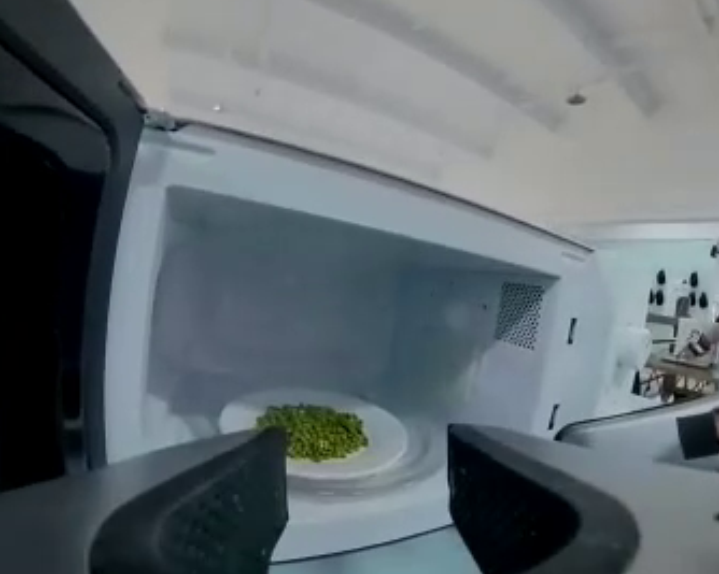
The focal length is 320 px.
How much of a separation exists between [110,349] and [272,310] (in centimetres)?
30.1

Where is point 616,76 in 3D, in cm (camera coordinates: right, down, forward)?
(302.9, -247.6, 274.8)

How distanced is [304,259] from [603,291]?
34.4 cm

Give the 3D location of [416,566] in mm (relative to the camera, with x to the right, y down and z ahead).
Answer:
(39, 203, 193)

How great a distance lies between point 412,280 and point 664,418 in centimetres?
35.9

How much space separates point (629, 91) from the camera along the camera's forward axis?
9.421ft

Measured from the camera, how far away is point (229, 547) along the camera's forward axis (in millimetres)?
63

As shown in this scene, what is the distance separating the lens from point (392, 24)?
9.498 ft

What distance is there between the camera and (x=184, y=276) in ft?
1.158

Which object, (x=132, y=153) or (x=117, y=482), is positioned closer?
(x=117, y=482)

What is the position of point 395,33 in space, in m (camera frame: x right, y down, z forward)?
(0.372, -2.830, 3.014)

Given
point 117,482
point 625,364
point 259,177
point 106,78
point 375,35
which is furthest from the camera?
point 375,35

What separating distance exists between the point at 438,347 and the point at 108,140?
36.6cm

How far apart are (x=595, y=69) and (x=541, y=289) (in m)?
4.407

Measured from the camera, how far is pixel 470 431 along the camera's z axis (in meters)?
0.087

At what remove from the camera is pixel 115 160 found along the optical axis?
96 mm

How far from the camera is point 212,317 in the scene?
390 mm

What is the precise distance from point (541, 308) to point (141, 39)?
439.7cm

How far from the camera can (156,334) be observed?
31.2cm

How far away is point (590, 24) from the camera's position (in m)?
2.210

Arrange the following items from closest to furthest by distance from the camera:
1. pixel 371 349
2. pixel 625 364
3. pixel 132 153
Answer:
pixel 132 153
pixel 625 364
pixel 371 349

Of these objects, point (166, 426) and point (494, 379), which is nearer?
point (166, 426)

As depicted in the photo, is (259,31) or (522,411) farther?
(259,31)
